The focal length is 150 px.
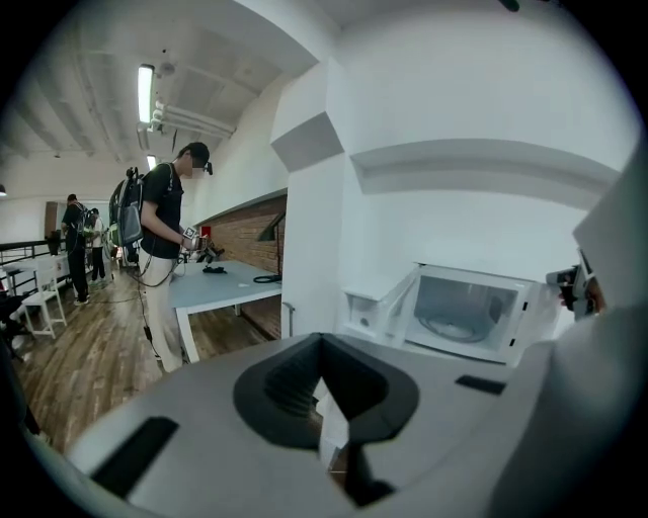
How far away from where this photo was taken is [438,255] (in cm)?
57.1

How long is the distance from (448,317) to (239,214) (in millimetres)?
2212

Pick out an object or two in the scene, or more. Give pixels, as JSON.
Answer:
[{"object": "door", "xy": [396, 306]}]

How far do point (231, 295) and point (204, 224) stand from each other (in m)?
3.532

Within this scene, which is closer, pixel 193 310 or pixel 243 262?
pixel 193 310

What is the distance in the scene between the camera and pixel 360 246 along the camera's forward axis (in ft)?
2.639

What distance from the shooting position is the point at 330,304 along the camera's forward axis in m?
0.709

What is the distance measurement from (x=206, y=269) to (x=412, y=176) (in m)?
1.557

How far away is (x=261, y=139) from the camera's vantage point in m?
1.206

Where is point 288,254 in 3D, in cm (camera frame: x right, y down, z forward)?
(-20.8, -2.5, 89.2)

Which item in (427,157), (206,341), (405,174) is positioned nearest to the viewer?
(427,157)

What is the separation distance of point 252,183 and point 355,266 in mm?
1219

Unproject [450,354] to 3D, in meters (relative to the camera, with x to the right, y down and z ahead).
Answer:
(0.365, 0.277, 0.320)

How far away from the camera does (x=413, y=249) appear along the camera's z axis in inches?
25.21

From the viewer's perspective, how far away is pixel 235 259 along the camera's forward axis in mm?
1913

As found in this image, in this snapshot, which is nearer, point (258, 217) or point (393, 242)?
point (393, 242)

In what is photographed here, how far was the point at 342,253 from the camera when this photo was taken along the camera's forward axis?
68.7 centimetres

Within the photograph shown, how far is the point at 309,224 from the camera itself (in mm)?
779
